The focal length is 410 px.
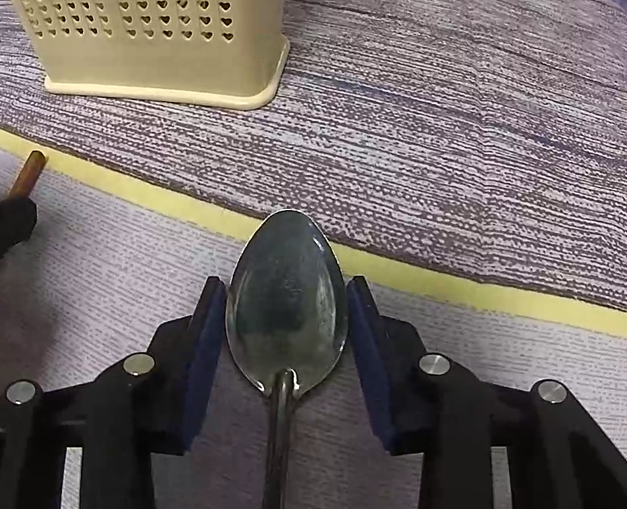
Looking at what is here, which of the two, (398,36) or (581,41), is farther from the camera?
(581,41)

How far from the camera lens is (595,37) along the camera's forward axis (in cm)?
23.2

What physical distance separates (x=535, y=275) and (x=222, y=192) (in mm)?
123

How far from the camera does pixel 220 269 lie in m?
0.135

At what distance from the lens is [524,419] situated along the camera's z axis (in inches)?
2.84

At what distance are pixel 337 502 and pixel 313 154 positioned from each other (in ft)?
0.420

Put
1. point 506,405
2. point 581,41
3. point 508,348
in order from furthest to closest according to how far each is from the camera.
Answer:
1. point 581,41
2. point 508,348
3. point 506,405

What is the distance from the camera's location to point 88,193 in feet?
0.476

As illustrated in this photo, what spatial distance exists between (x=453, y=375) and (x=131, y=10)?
16.7cm

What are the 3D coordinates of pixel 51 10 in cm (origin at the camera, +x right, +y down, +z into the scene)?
(-11.9, -10.5, 12.9)

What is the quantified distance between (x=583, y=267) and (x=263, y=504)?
0.464 ft

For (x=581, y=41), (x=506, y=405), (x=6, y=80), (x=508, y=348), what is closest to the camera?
(x=506, y=405)

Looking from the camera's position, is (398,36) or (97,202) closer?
(97,202)

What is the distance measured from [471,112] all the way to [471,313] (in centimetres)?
10.2

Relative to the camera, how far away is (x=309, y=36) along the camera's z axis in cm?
20.1

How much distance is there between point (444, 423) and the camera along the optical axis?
2.70 inches

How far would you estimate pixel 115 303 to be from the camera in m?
0.126

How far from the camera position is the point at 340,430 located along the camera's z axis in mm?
112

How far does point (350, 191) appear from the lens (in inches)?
6.01

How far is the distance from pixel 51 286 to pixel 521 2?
14.20 inches

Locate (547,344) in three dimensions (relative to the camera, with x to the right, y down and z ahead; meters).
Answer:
(0.082, 0.035, 0.124)

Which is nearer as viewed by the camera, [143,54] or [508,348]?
[508,348]

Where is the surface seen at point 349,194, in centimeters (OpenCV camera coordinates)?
(1.4, -2.2, 15.2)
